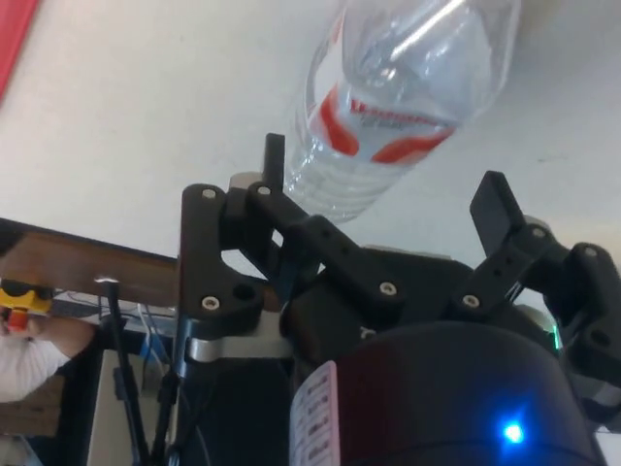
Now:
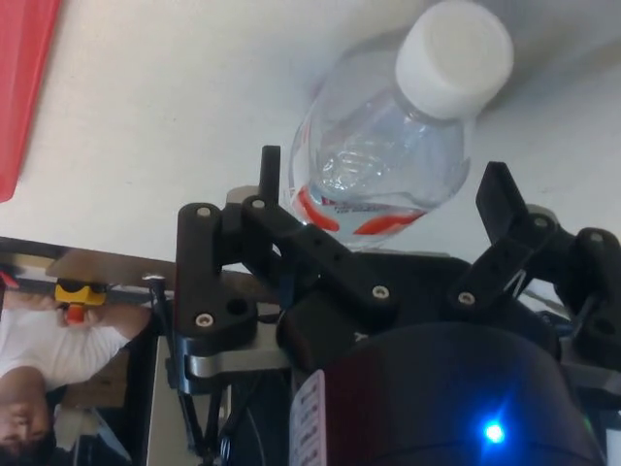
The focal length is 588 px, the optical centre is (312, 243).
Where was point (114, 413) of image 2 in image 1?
[45, 442]
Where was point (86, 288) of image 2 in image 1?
[31, 293]
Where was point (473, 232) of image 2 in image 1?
[458, 215]
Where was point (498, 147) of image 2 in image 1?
[508, 96]
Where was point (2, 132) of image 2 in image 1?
out of view
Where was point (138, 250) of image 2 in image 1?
[102, 233]
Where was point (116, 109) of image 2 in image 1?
[120, 22]
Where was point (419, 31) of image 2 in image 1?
out of view
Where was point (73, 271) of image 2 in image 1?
[19, 270]
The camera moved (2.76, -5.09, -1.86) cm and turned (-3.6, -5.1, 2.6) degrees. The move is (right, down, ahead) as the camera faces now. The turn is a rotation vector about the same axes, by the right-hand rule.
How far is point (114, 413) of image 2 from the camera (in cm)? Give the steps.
In image 1: (45, 442)
Lens distortion: small
With the camera's turn undone = (45, 442) rotated by (3.6, 5.1, -2.6) degrees = (118, 406)
Parallax in y = 406 - 413 = -7 px, too small to triangulate
Estimated depth ≈ 338.7 cm
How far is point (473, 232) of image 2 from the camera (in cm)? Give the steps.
In image 1: (458, 215)
Lens distortion: small
With the camera's turn undone = (458, 215) rotated by (3.6, 5.1, -2.6) degrees = (514, 169)
Parallax in y = 169 - 232 = -63 px
Pixels from centre = 169 - 243 = -74 px
Depth = (focal length * move down - pixels from centre * move ahead) / parallax = (588 * (-5.09) - (-74) * (-1.86)) / (-63) = (-2992.92 - 137.64) / (-63) = -3130.56 / (-63) = 49.7 cm
